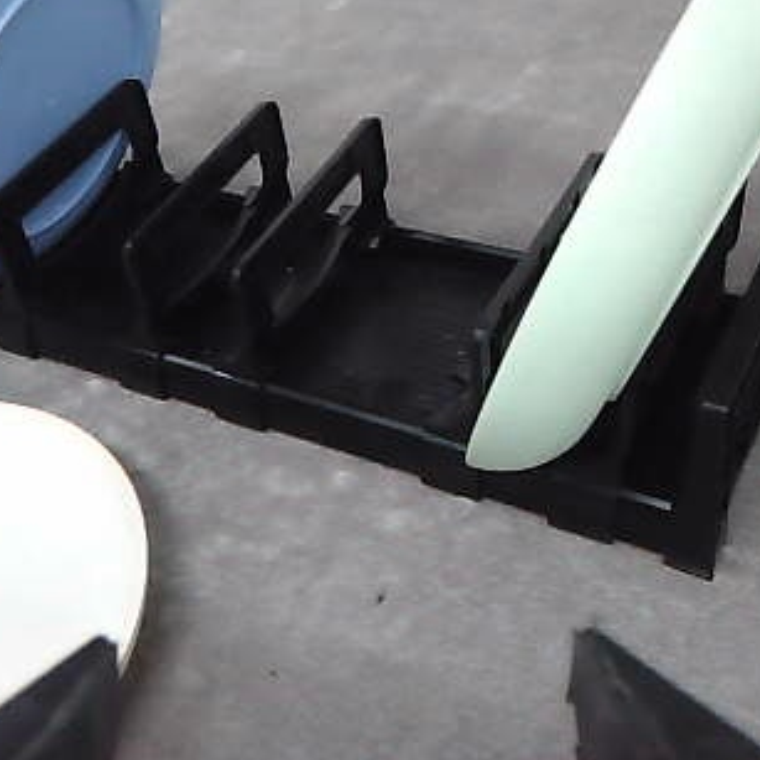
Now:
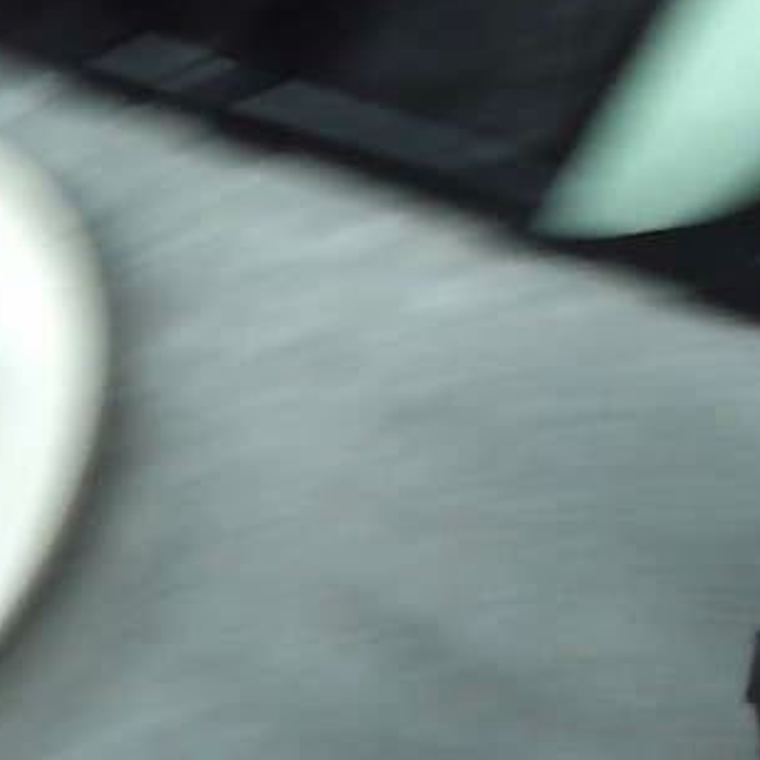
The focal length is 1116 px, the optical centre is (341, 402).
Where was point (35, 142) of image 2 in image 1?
[99, 419]
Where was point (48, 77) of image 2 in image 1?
[101, 381]
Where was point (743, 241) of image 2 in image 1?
[586, 480]
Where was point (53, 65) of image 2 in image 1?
[116, 367]
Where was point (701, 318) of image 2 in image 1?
[567, 535]
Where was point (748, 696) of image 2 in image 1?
on the gripper
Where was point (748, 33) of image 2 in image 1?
[546, 346]
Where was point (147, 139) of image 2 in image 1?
[181, 418]
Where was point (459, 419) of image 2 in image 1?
[403, 603]
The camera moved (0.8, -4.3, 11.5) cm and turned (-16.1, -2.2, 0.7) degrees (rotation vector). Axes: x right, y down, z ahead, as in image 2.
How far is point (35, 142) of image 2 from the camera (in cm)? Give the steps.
In image 1: (99, 419)
Lens distortion: small
Without the rotation = (99, 419) rotated by (16.1, 2.2, -0.7) degrees = (134, 102)
Parallax in x = 134 - 35 = 99 px
Pixels from centre = 134 - 341 = -207 px
Depth = (focal length * move right - pixels from centre * move ahead) / parallax = (1116 * 0.8 - (-207) * 11.5) / 99 = (892.8 - (-2380.5)) / 99 = 3273.3 / 99 = 33.1 cm
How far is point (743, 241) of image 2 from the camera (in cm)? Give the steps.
In image 1: (586, 480)
Lens distortion: small
Without the rotation = (586, 480) rotated by (16.1, 2.2, -0.7) degrees = (636, 159)
Parallax in x = 636 - 743 = -107 px
Pixels from centre = 636 - 341 = 295 px
Depth = (focal length * move right - pixels from centre * move ahead) / parallax = (1116 * 0.8 - 295 * 11.5) / (-107) = (892.8 - 3392.5) / (-107) = -2499.7 / (-107) = 23.4 cm
